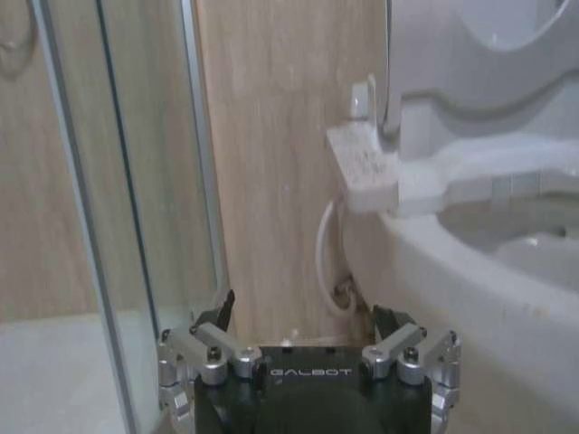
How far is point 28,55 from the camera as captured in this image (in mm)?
747

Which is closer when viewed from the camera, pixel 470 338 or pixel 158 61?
pixel 470 338

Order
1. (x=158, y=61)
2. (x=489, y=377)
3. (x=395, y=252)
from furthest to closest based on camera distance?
(x=158, y=61), (x=395, y=252), (x=489, y=377)

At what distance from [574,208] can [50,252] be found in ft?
3.75

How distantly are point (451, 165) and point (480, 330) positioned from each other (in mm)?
236

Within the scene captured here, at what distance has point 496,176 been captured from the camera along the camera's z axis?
16.84 inches

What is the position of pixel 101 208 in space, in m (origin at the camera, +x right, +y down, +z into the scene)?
(-0.265, -0.013, 0.409)

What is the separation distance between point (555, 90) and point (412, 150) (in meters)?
0.21

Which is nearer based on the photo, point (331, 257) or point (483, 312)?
point (483, 312)

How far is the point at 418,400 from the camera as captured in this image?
11.4cm

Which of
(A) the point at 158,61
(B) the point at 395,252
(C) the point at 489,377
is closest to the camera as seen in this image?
(C) the point at 489,377

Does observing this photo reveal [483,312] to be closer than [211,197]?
Yes

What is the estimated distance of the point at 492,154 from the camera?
1.469ft

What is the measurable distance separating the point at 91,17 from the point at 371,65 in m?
0.59

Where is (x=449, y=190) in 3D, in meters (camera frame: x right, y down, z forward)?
(0.239, -0.034, 0.439)

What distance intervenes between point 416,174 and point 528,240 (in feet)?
0.58

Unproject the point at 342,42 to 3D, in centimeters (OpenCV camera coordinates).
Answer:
(12.8, -33.2, 72.8)

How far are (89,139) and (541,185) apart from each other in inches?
24.66

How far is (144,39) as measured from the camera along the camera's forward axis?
54.4 cm

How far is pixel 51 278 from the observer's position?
0.81 m

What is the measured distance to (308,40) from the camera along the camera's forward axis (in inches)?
28.65

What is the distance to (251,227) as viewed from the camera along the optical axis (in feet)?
2.52

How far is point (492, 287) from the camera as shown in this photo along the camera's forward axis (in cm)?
27.3
